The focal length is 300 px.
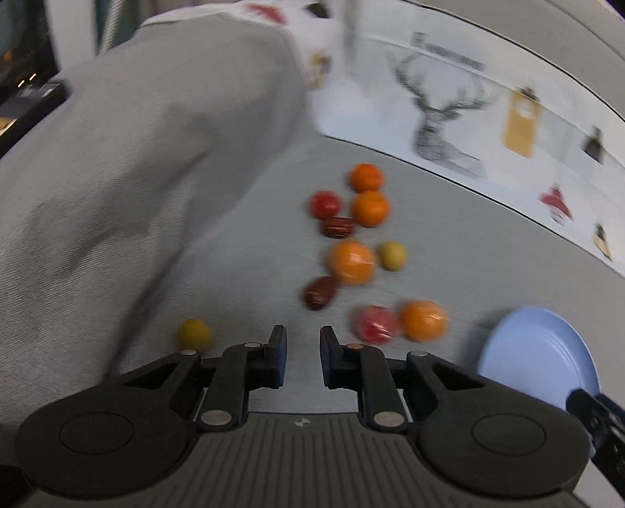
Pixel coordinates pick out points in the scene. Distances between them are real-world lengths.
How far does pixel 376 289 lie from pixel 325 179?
15.2 centimetres

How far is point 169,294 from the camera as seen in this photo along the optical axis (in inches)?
8.89

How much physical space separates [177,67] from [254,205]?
0.164 m

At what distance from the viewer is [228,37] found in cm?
23.2

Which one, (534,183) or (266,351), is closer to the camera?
(266,351)

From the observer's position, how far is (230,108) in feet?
0.746

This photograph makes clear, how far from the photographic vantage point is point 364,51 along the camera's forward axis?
15.87 inches

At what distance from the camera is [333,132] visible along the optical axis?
0.405m

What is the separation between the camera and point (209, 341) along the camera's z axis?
20.7 cm

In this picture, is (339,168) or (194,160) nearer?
(194,160)

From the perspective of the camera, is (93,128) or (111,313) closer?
(93,128)

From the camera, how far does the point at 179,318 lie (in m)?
0.217

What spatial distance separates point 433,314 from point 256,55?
0.298 metres

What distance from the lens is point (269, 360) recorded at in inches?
3.94

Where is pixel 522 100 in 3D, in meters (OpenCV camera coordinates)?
(0.358, -0.262, 0.353)

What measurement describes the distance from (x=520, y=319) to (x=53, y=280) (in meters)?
0.372

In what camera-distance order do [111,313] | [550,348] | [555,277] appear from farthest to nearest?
1. [555,277]
2. [550,348]
3. [111,313]

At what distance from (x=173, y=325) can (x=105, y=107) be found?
0.570 feet

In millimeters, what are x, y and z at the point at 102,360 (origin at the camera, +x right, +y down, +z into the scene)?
(-151, 76, 161)

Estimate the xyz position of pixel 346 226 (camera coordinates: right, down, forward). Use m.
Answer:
(0.033, -0.027, 0.283)

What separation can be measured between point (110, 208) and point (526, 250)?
1.474ft

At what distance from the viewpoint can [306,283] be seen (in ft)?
0.845

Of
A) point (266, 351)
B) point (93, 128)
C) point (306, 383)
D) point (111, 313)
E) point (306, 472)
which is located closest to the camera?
point (306, 472)
